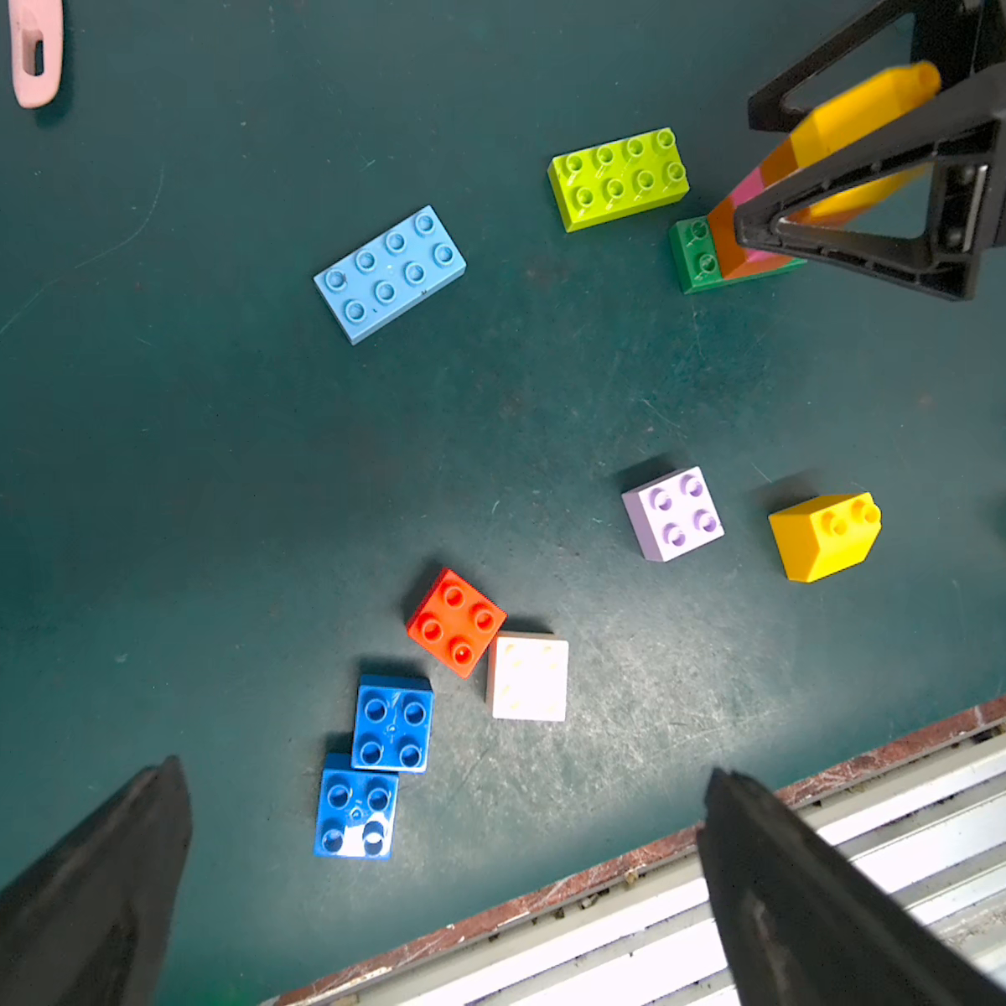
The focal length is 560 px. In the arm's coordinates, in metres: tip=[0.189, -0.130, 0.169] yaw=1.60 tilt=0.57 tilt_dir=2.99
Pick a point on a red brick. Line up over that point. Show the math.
Red brick: at (456, 623)
Where the gripper would land: (407, 645)
Gap right in the image: about 0.020 m
Gap up in the image: about 0.011 m
Image right, in the arm's axes = (cos(yaw), sin(yaw)) = (cos(1.60), sin(1.60)) = (-0.029, 1.000)
Image up, in the arm's axes = (-sin(yaw), cos(yaw)) = (-1.000, -0.029)
Move = gap right * image right + gap up * image up = 0.020 * (-0.029, 1.000) + 0.011 * (-1.000, -0.029) = (-0.012, 0.020) m
Target = tip + move = (0.189, -0.130) + (-0.012, 0.020) = (0.177, -0.110) m
Distance to move = sqrt((-0.012)^2 + 0.020^2) = 0.023 m
Already lined up (within 0.02 m)? 0.023 >= 0.02, so no
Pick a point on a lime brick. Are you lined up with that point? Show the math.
Lime brick: at (617, 178)
Where the gripper would land: (407, 645)
Gap right in the image: about 0.096 m
Gap up in the image: about 0.200 m
Image right, in the arm's axes = (cos(yaw), sin(yaw)) = (cos(1.60), sin(1.60)) = (-0.029, 1.000)
Image up, in the arm's axes = (-sin(yaw), cos(yaw)) = (-1.000, -0.029)
Move = gap right * image right + gap up * image up = 0.096 * (-0.029, 1.000) + 0.200 * (-1.000, -0.029) = (-0.203, 0.090) m
Target = tip + move = (0.189, -0.130) + (-0.203, 0.090) = (-0.014, -0.040) m
Distance to move = sqrt((-0.203)^2 + 0.090^2) = 0.222 m
Lined up (within 0.02 m)? 0.222 >= 0.02, so no
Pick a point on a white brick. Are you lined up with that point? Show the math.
White brick: at (527, 677)
Where the gripper would land: (407, 645)
Gap right in the image: about 0.051 m
Gap up in the image: about -0.010 m
Image right, in the arm's axes = (cos(yaw), sin(yaw)) = (cos(1.60), sin(1.60)) = (-0.029, 1.000)
Image up, in the arm's axes = (-sin(yaw), cos(yaw)) = (-1.000, -0.029)
Move = gap right * image right + gap up * image up = 0.051 * (-0.029, 1.000) + (-0.010) * (-1.000, -0.029) = (0.009, 0.051) m
Target = tip + move = (0.189, -0.130) + (0.009, 0.051) = (0.198, -0.079) m
Distance to move = sqrt(0.009^2 + 0.051^2) = 0.052 m
Lined up (within 0.02 m)? 0.052 >= 0.02, so no
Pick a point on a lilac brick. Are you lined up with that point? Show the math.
Lilac brick: at (671, 514)
Where the gripper would land: (407, 645)
Gap right in the image: about 0.117 m
Gap up in the image: about 0.054 m
Image right, in the arm's axes = (cos(yaw), sin(yaw)) = (cos(1.60), sin(1.60)) = (-0.029, 1.000)
Image up, in the arm's axes = (-sin(yaw), cos(yaw)) = (-1.000, -0.029)
Move = gap right * image right + gap up * image up = 0.117 * (-0.029, 1.000) + 0.054 * (-1.000, -0.029) = (-0.057, 0.115) m
Target = tip + move = (0.189, -0.130) + (-0.057, 0.115) = (0.132, -0.015) m
Distance to move = sqrt((-0.057)^2 + 0.115^2) = 0.128 m
Lined up (within 0.02 m)? 0.128 >= 0.02, so no
